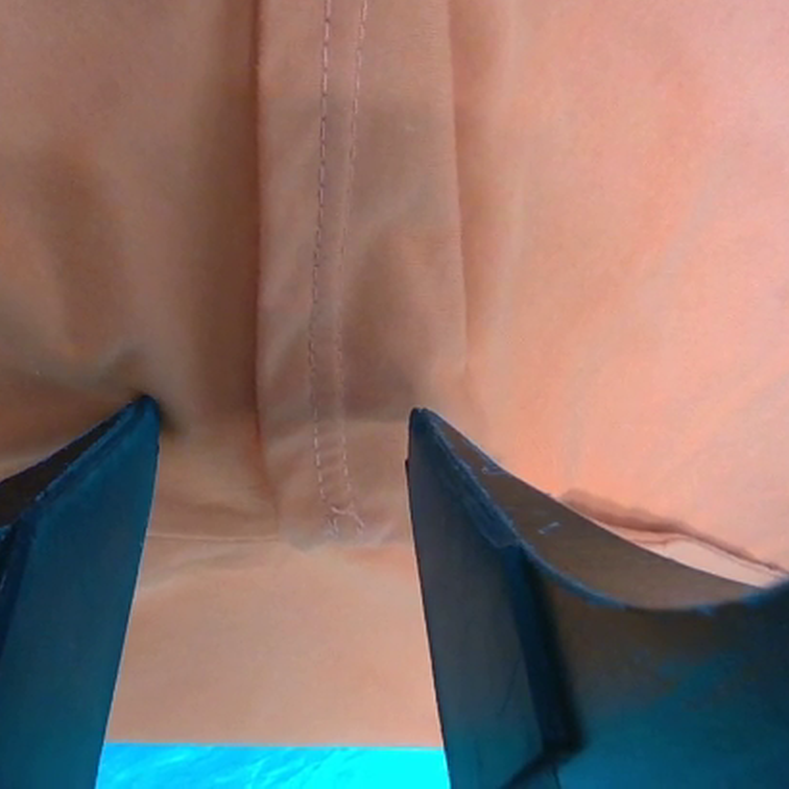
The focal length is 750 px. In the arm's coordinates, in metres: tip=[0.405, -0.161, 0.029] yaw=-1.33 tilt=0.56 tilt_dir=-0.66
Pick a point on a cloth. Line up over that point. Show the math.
Cloth: at (298, 154)
Going straight down, the gripper lands at: (260, 394)
Gap right in the image ~ 0.009 m
Gap up in the image ~ 0.049 m
Image right, in the arm's axes = (cos(yaw), sin(yaw)) = (cos(-1.33), sin(-1.33)) = (0.238, -0.971)
Image up, in the arm's axes = (-sin(yaw), cos(yaw)) = (0.971, 0.238)
Move = gap right * image right + gap up * image up = 0.009 * (0.238, -0.971) + 0.049 * (0.971, 0.238) = (0.050, 0.003) m
New position = tip + move = (0.405, -0.161) + (0.050, 0.003) = (0.455, -0.158) m
Distance to move = sqrt(0.050**2 + 0.003**2) = 0.050 m
Already lined up (within 0.02 m)? 0.050 >= 0.02, so no
